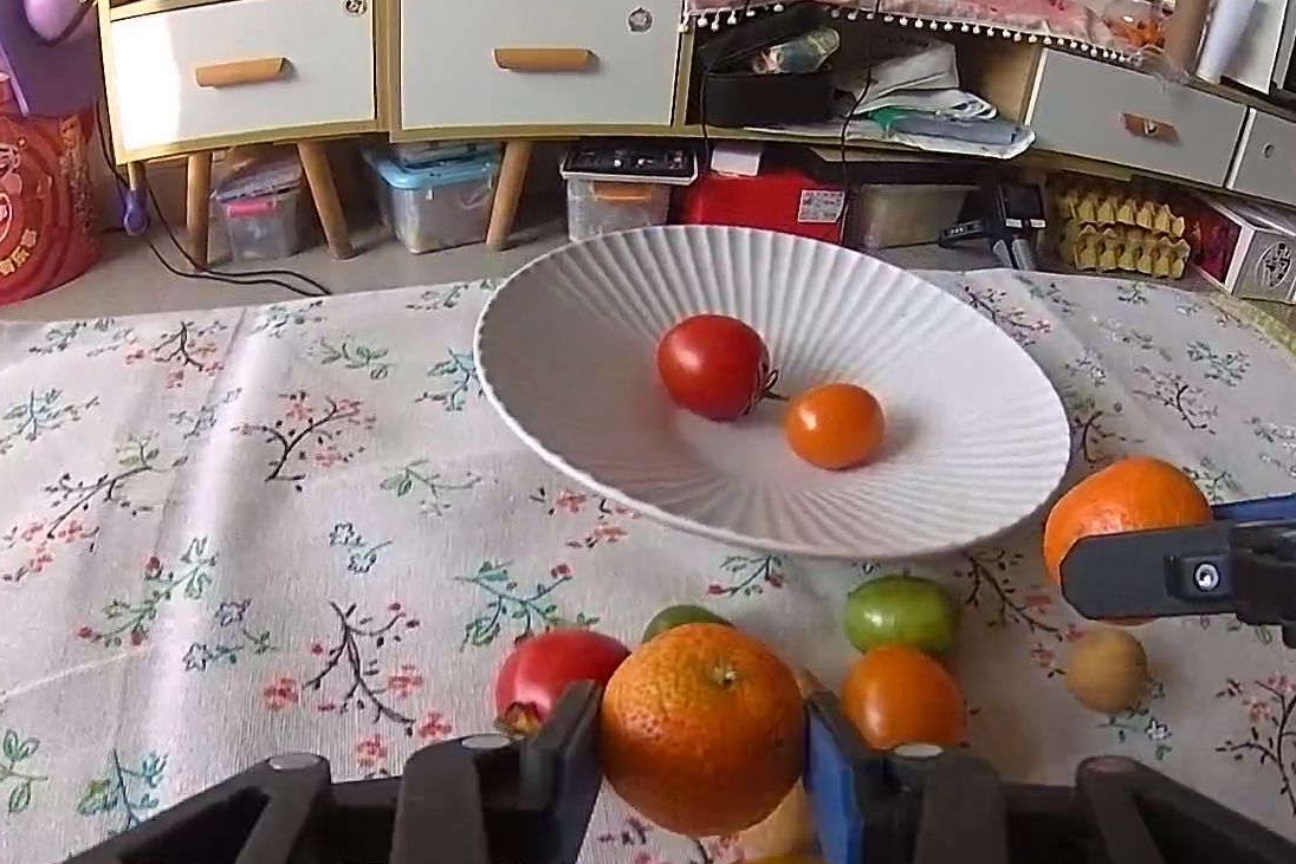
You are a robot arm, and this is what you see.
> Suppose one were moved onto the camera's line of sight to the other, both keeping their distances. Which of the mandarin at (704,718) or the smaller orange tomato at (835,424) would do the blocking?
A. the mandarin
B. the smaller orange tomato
A. the mandarin
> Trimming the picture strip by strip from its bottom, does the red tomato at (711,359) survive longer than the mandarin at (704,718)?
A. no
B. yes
B. yes
